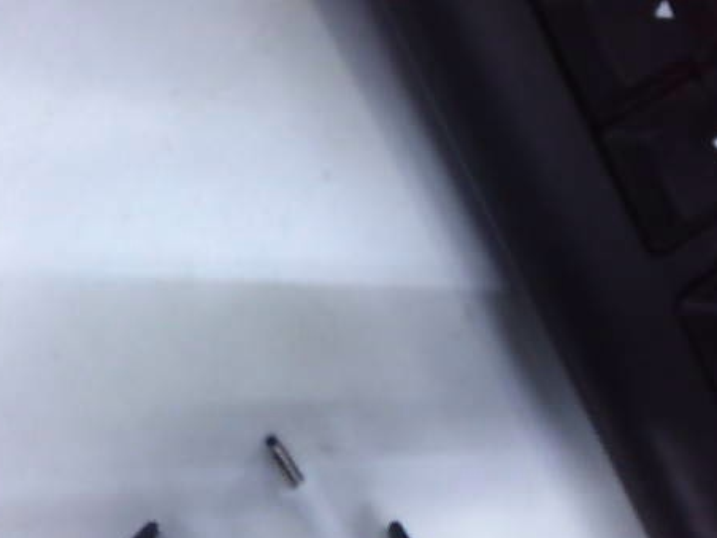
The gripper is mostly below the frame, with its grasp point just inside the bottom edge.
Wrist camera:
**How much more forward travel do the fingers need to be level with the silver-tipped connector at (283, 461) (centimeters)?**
Approximately 1.4 centimeters.

